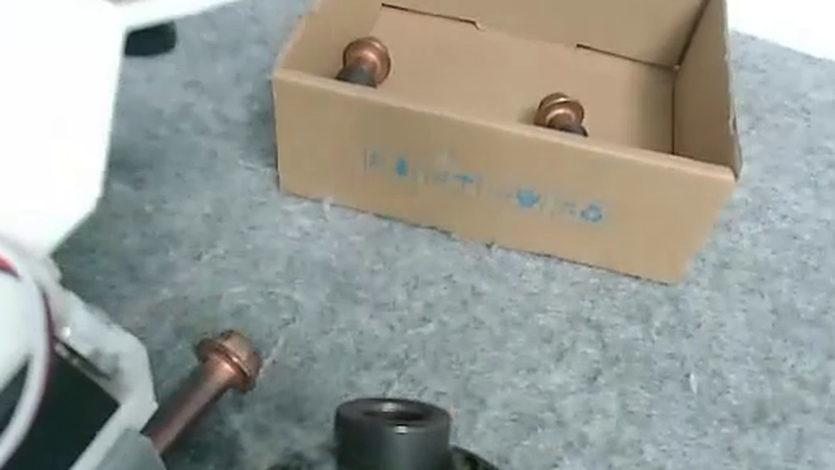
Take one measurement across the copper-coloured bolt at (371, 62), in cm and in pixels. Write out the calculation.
Real span ≈ 2.0 cm
Edges: (343, 54), (391, 69)
Span in the image = √((391 − 343)² + (69 − 54)²) = 50 px
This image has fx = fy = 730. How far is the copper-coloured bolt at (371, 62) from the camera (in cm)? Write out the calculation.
Distance = focal length × real span ÷ span in the image = 730 × 2.0 ÷ 50 = 29.2 cm
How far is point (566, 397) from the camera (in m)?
0.230
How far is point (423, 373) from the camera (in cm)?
22.9
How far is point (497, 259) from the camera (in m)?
0.263
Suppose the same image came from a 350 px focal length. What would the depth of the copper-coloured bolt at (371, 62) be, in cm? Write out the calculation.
Distance = focal length × real span ÷ span in the image = 350 × 2.0 ÷ 50 = 14.0 cm
